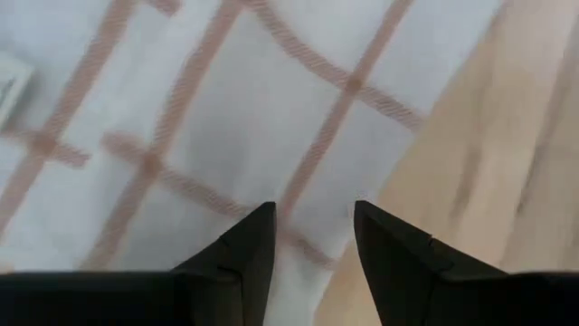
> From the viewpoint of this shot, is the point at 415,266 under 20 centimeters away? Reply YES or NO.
YES.
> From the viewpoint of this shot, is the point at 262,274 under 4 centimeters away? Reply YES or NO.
NO.
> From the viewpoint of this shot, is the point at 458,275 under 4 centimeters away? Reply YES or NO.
NO.
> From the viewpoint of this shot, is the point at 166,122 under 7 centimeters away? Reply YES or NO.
NO.
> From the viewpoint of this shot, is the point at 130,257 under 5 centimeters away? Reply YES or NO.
NO.
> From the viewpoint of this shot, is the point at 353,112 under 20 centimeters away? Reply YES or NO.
YES.
